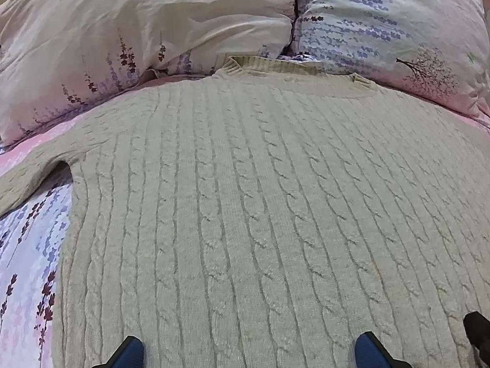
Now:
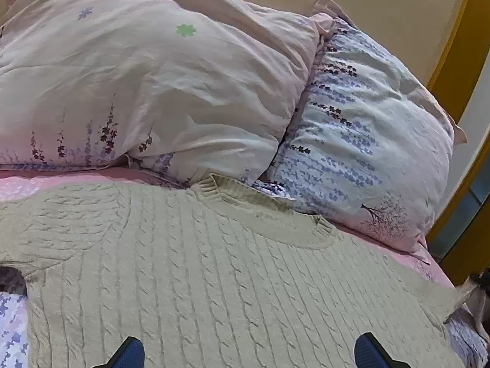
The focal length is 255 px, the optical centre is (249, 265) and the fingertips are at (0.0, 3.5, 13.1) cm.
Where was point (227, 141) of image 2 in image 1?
[235, 27]
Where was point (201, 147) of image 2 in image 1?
[213, 38]
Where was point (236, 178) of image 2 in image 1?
[256, 55]
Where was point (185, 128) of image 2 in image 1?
[191, 28]
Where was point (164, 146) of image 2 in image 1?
[179, 48]
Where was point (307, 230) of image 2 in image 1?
[344, 86]
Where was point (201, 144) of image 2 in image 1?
[211, 35]
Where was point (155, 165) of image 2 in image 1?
[179, 67]
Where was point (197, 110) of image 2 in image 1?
[196, 12]
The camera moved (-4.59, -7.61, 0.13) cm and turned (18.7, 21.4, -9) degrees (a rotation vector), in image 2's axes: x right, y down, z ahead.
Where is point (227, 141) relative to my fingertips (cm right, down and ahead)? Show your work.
In image 1: (235, 27)
Lens distortion: too large to triangulate
Estimated depth ~ 28.9 cm
Right of the camera ~ -2.8 cm
Down from the camera ~ -15.3 cm
Offset = (right, down, depth) - fingertips = (-2.8, -15.3, 28.9) - (0.0, 3.5, 13.1) = (-2.8, -18.8, 15.8) cm
Would closing now pinch that exact spot? no
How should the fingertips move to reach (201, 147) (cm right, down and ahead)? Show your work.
In image 1: (213, 38)
Lens distortion: too large to triangulate
Estimated depth ~ 28.5 cm
Right of the camera ~ -5.9 cm
Down from the camera ~ -14.4 cm
Offset = (right, down, depth) - fingertips = (-5.9, -14.4, 28.5) - (0.0, 3.5, 13.1) = (-5.9, -17.9, 15.4) cm
Would closing now pinch that exact spot? no
